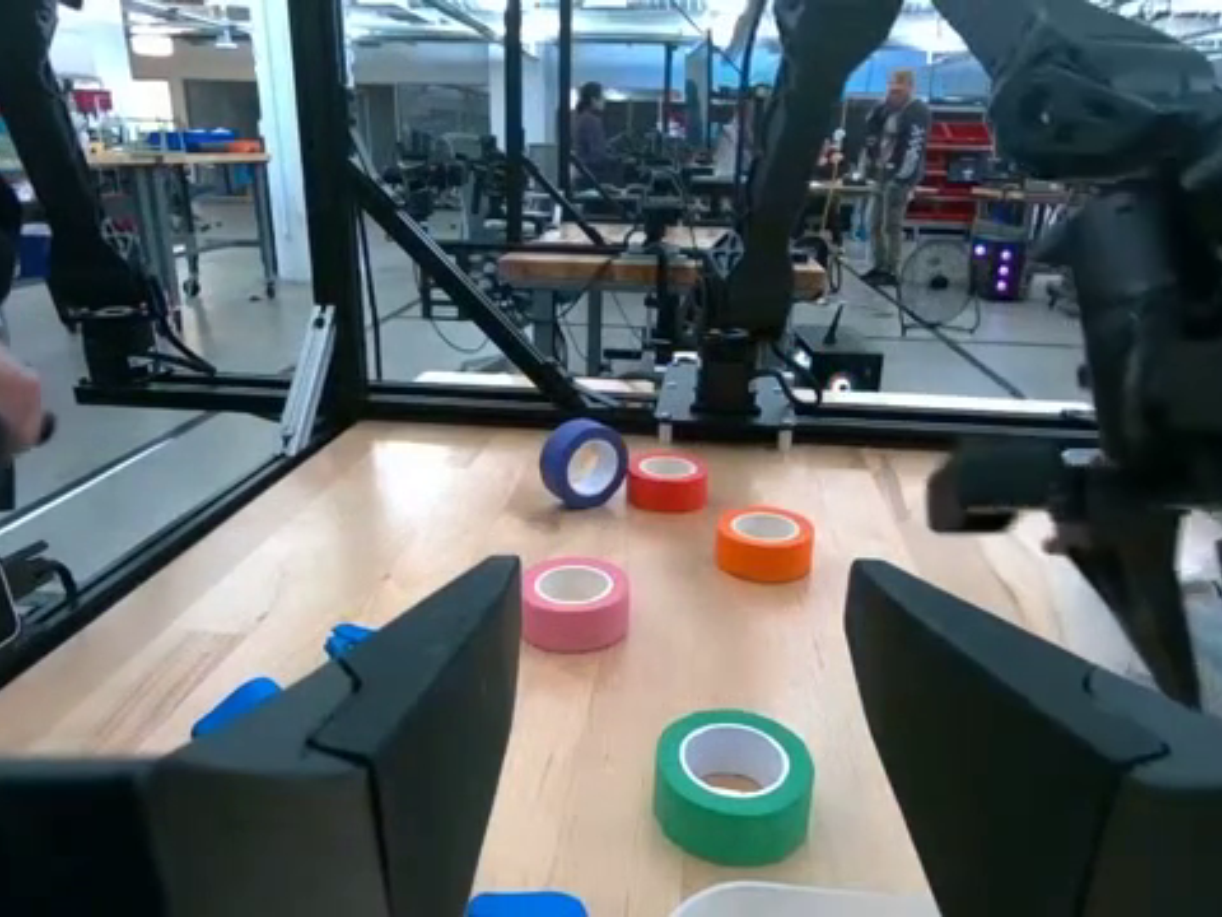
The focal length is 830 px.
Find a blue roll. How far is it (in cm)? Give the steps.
Position in the image: (584, 485)
Edges: (551, 439), (616, 488)
Size in pixels = √((616 − 551)² + (488 − 439)²) = 81 px
Real size ≈ 5.9 cm
Distance from the camera = focal length × real size / size in pixels = 830 × 5.9 / 81 = 60.5 cm
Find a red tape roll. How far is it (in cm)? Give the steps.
Position in the image: (668, 485)
Edges: (630, 481), (709, 481)
Size in pixels = 709 − 630 = 79 px
Real size ≈ 5.7 cm
Distance from the camera = focal length × real size / size in pixels = 830 × 5.7 / 79 = 59.9 cm
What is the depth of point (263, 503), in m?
0.600
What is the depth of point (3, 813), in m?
0.035
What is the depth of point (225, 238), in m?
4.607
